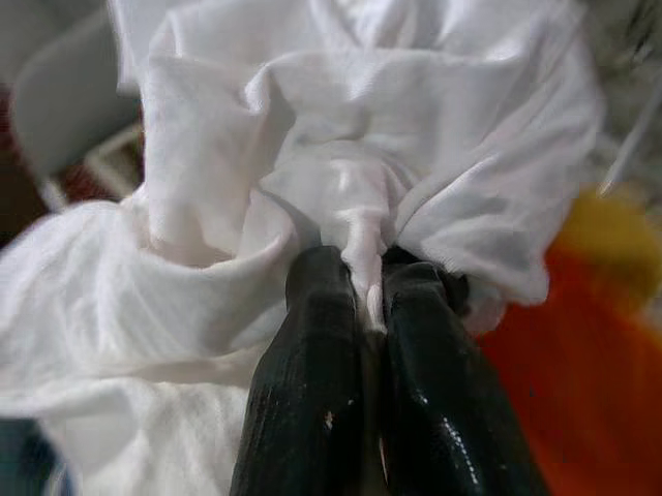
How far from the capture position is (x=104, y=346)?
105 millimetres

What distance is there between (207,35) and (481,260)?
0.08m

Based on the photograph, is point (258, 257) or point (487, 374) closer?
point (487, 374)

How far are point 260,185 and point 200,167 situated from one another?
0.044 ft

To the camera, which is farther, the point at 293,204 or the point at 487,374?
the point at 293,204

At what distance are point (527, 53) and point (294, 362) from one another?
0.09 m

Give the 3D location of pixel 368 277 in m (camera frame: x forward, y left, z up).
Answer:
(0.079, -0.006, -0.005)

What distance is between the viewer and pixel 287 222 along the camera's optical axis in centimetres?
9.1

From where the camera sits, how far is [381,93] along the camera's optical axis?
0.315ft

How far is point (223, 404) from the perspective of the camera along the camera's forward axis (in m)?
0.10

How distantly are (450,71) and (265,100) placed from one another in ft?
0.14

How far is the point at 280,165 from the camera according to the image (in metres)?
0.10

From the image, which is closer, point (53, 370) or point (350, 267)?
point (350, 267)

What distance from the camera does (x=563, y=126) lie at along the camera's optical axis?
98 mm

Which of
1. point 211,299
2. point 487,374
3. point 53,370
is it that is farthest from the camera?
point 53,370

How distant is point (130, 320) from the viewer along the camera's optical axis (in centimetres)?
9.8

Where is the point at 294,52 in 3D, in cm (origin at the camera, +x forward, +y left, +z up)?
(9.8, 1.1, 4.7)

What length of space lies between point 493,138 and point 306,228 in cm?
4.7

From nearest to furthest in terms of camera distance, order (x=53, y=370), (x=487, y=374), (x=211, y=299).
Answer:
(x=487, y=374)
(x=211, y=299)
(x=53, y=370)

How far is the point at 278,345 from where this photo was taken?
0.07 metres

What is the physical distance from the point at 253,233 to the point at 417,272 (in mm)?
36

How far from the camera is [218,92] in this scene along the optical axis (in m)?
0.09

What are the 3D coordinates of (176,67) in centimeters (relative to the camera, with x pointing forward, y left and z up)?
(9.2, 3.6, 4.1)
